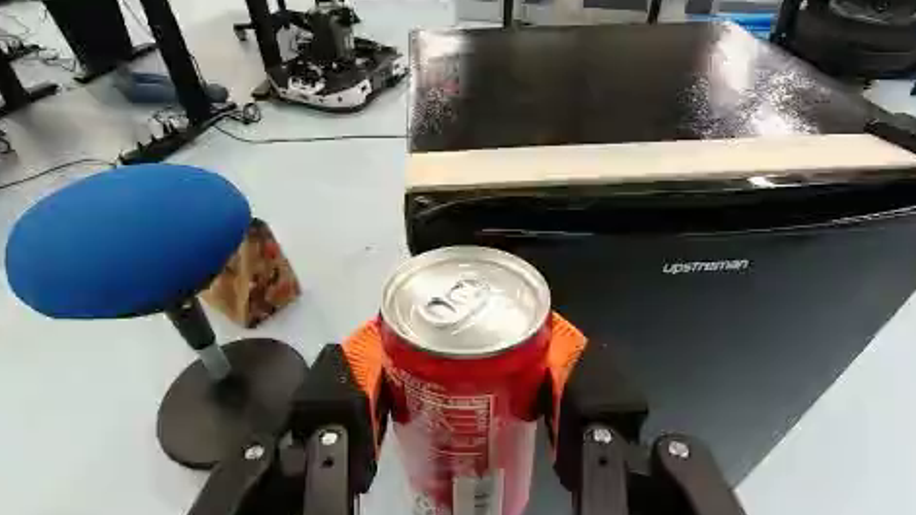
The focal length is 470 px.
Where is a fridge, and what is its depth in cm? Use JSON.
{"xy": [697, 315], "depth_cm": 41.9}
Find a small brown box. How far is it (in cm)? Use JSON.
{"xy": [253, 276], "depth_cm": 117.1}
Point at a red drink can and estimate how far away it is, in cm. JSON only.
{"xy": [459, 432], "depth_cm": 14.6}
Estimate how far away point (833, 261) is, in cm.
38.9
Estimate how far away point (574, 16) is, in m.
3.142
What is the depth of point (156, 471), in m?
0.952
